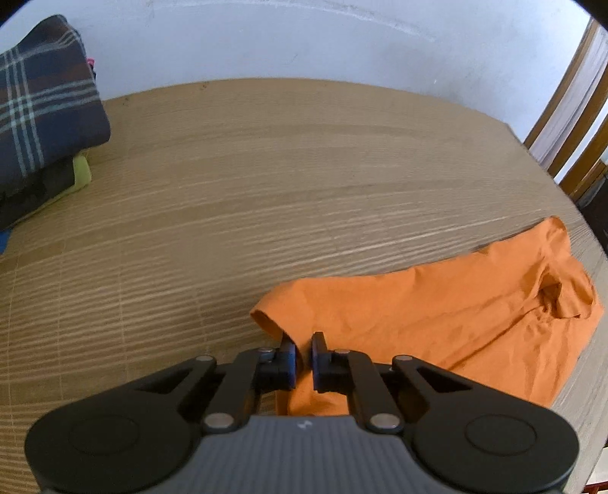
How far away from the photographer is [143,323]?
191 millimetres

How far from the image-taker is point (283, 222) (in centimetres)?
26.3

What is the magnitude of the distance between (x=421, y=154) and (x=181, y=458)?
0.45 m

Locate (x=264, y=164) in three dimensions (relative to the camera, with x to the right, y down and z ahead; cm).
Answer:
(-3.7, -11.2, 30.5)

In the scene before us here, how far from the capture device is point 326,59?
40.7 cm

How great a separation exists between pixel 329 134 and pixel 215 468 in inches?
15.30

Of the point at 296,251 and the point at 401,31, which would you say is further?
the point at 401,31

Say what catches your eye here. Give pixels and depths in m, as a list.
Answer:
- ribbed woven mat (266, 182): 0.290 m
- soft orange garment (437, 323): 0.213 m

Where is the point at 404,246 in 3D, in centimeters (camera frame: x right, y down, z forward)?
(10.8, -1.9, 27.4)

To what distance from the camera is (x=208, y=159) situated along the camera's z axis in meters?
0.30

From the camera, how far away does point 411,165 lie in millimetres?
358

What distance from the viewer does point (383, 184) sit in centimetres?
32.1

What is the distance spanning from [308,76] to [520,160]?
0.53 metres

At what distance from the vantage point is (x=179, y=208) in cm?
25.4

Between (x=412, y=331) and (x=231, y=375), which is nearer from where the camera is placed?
(x=231, y=375)

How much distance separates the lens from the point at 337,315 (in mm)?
197

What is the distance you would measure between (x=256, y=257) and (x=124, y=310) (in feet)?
0.39
